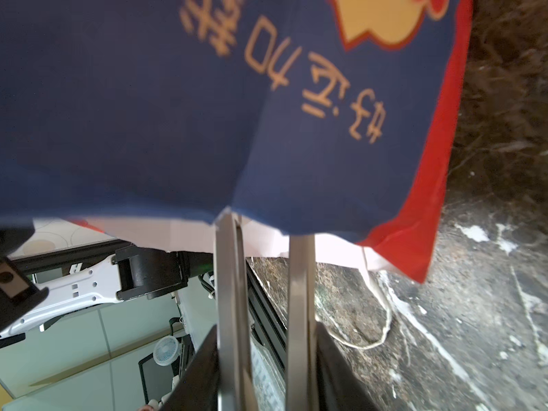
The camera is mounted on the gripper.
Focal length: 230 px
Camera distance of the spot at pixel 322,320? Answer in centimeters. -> 23.0cm
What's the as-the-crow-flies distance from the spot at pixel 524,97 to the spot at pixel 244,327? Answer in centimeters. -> 15.0cm
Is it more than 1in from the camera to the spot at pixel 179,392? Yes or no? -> yes
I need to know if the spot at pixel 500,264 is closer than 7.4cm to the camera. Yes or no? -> no
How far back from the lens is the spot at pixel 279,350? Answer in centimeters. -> 30.1cm
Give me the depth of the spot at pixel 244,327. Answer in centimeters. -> 7.1cm
